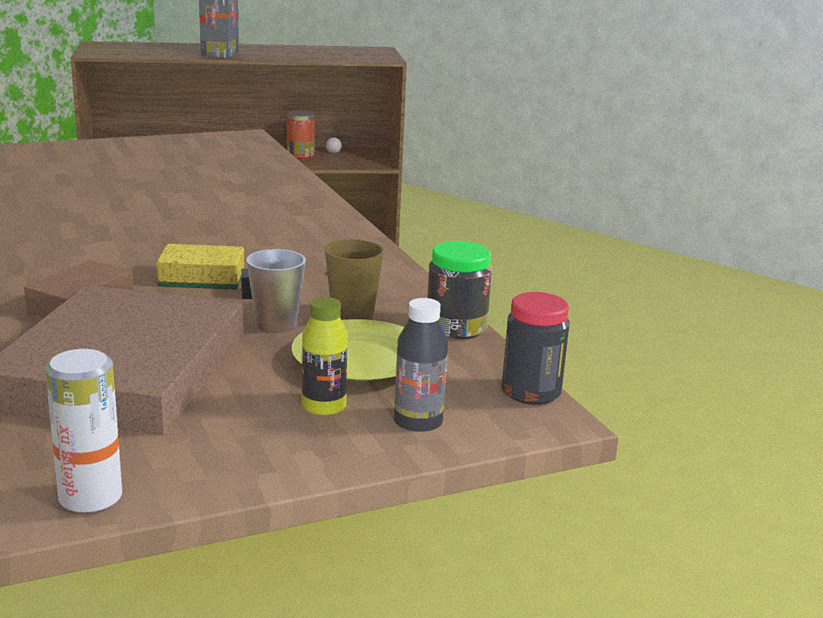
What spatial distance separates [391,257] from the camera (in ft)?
4.926

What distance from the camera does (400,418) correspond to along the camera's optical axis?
1.061m

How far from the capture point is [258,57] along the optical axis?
2671 millimetres

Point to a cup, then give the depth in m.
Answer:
(354, 276), 1.249 m

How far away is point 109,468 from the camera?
897mm

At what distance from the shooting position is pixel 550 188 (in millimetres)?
4224

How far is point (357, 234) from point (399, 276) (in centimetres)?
17.2

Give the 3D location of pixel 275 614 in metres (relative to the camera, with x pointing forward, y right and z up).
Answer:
(2.027, -0.259, -0.581)

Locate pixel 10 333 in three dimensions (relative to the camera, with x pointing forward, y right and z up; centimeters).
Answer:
(122.0, -45.9, -2.8)

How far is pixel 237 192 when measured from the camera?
1.740 meters

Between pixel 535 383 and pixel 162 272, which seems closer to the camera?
pixel 535 383

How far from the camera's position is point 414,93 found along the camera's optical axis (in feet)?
14.684

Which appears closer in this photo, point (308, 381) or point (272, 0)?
point (308, 381)

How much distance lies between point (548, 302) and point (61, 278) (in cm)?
59.6

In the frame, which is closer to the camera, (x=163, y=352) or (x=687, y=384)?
(x=163, y=352)

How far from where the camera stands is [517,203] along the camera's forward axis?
4.336 meters

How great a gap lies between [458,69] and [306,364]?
3415mm

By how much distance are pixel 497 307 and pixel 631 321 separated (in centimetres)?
42.7
